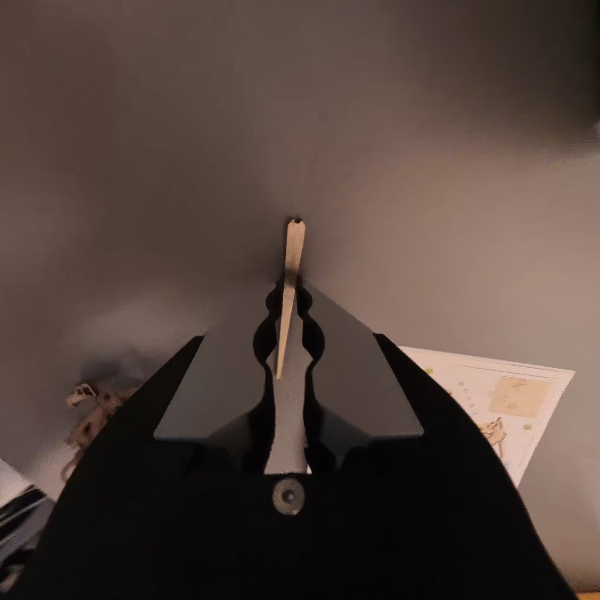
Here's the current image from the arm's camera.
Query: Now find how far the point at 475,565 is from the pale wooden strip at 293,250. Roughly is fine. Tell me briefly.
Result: Best guess: 5 in.
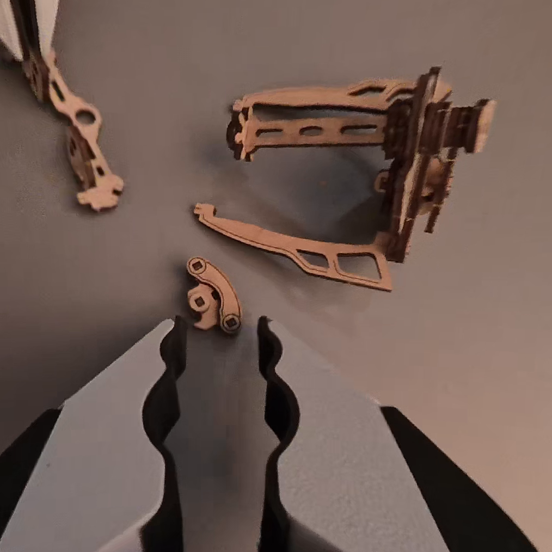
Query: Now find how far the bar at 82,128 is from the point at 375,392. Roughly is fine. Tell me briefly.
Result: Best guess: 6 in.
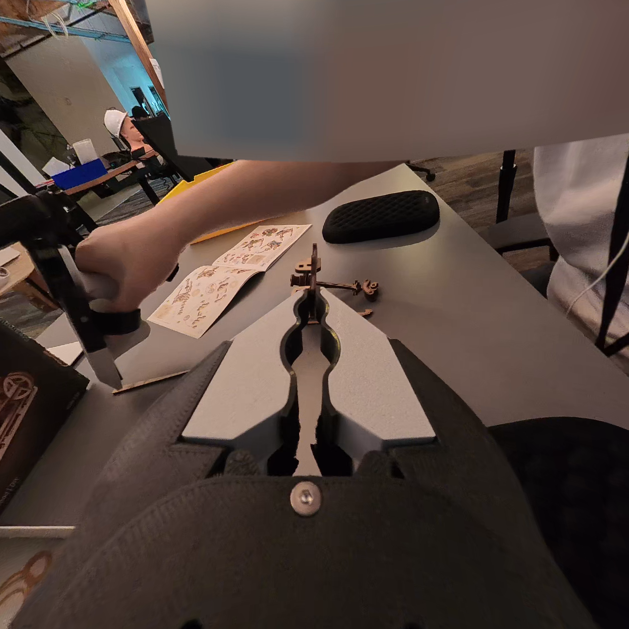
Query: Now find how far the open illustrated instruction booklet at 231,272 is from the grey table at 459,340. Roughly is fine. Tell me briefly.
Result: Best guess: 13 in.
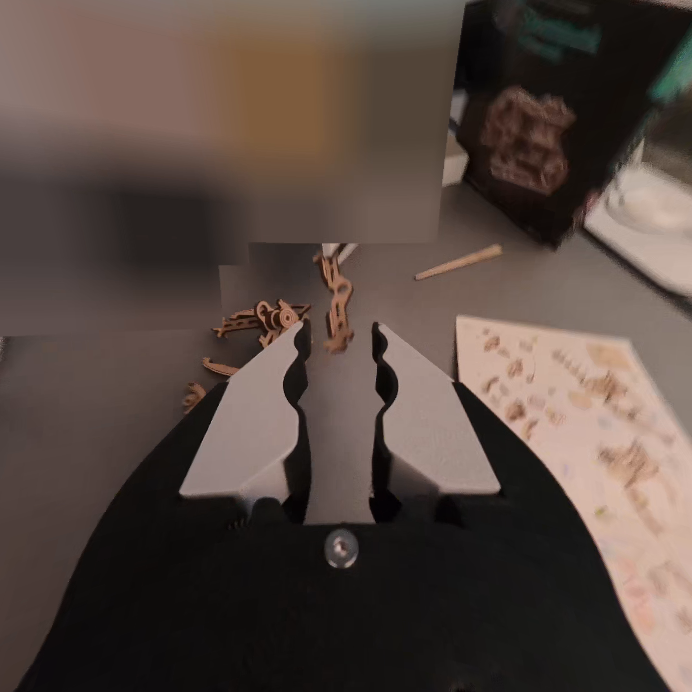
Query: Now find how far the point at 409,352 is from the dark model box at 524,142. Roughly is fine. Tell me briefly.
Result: Best guess: 13 in.
